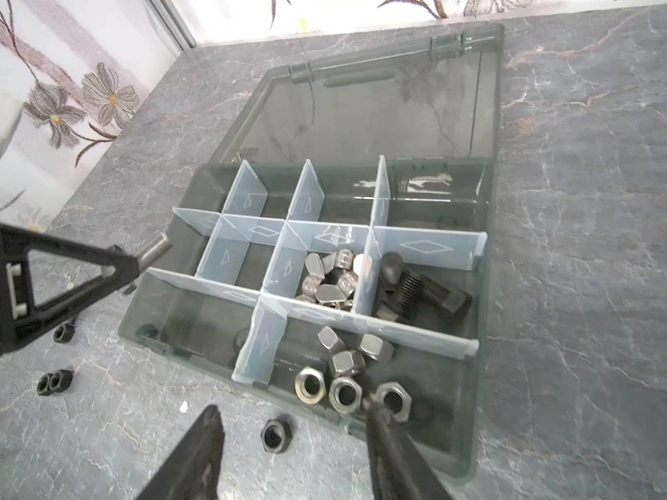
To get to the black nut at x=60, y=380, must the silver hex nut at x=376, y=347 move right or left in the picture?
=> left
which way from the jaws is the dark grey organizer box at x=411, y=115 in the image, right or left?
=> right
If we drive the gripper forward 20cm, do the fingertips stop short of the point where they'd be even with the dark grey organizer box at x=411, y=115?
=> yes
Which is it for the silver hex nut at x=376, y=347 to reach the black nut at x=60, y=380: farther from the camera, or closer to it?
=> farther
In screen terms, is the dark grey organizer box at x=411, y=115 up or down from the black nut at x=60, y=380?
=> up
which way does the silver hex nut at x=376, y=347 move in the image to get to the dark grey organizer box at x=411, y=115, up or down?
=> up
